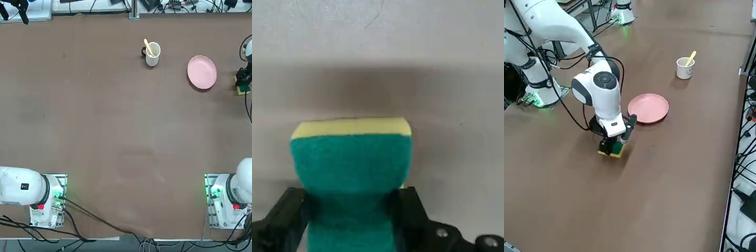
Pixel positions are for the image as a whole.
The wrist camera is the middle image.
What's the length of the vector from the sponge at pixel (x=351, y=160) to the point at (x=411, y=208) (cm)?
3.9 cm.
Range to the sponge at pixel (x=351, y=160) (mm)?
131 mm.
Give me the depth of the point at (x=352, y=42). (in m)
0.142 m.
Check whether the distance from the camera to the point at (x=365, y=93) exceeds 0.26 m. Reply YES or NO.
NO.
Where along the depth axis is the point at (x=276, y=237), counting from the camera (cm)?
10.0 cm.
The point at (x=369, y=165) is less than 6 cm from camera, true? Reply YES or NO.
NO.
